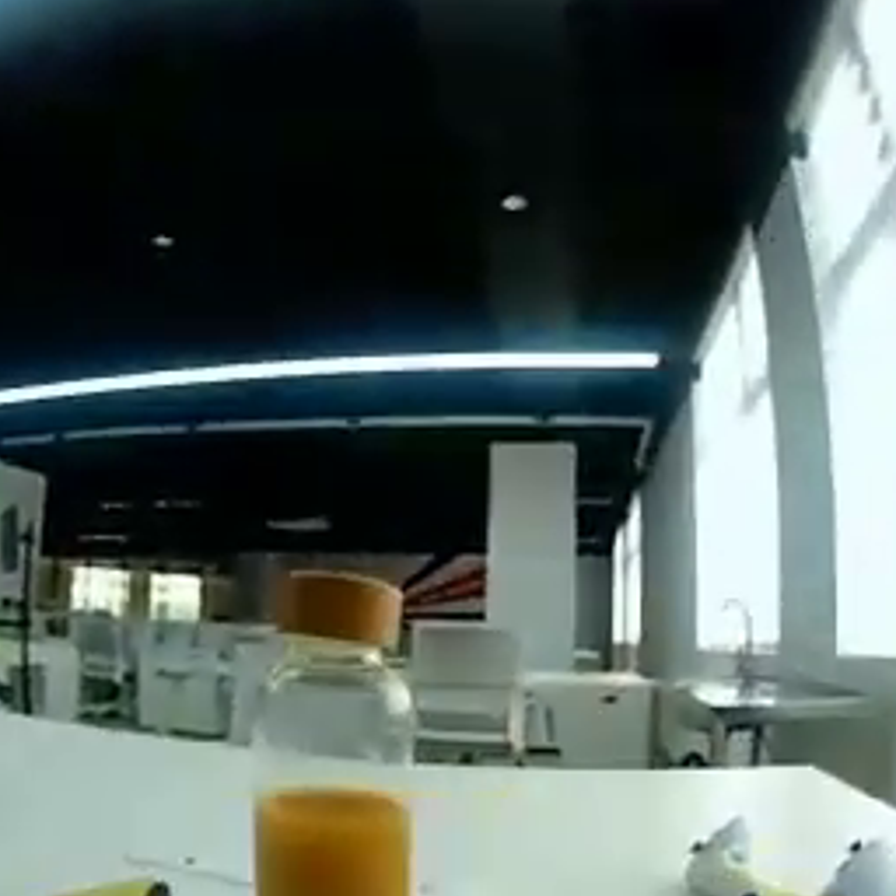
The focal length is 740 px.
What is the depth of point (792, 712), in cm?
148.9
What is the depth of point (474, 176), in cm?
276.6
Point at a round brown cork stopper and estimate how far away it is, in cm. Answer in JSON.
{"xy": [323, 603], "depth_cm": 27.5}
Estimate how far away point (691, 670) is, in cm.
417.7
